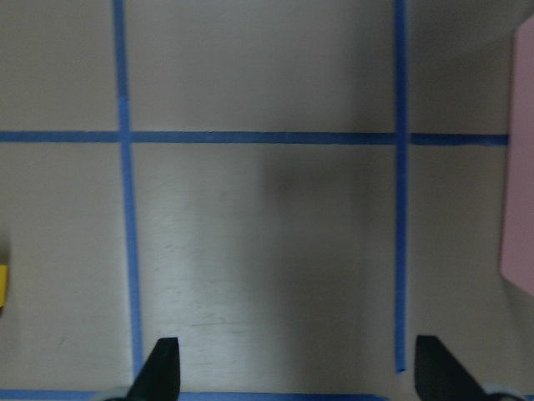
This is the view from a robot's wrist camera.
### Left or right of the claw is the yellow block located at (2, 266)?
Left for the yellow block located at (2, 266).

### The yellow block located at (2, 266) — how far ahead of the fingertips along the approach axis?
Approx. 18.2 cm.

